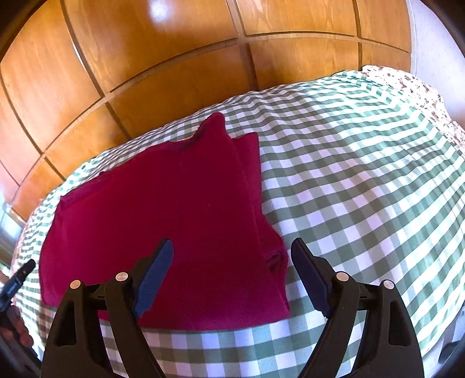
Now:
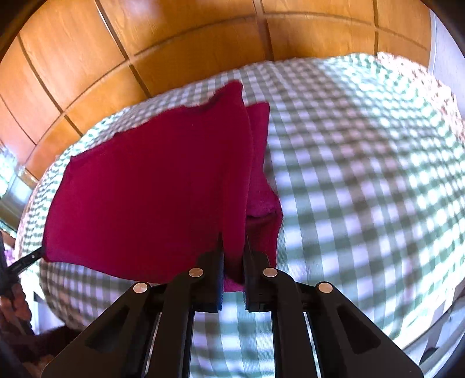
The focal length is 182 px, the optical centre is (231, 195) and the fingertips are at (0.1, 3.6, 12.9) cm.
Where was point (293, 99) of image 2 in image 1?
[284, 128]
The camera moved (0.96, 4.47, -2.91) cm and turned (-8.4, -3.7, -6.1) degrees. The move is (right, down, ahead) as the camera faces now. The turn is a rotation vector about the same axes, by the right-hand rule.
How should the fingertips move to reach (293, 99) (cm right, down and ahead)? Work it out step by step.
Same point in image 1: (284, 128)
Lens distortion: too large to triangulate
Depth ≈ 25.9 cm
Right of the camera ≈ 10.4 cm
Down from the camera ≈ -16.1 cm
From the fingertips = (right, down, depth) - fingertips = (10.4, -16.1, 25.9) - (0.1, 3.6, 12.9) = (10.3, -19.7, 13.0) cm
If I closed now, would that point be between the fingertips? no
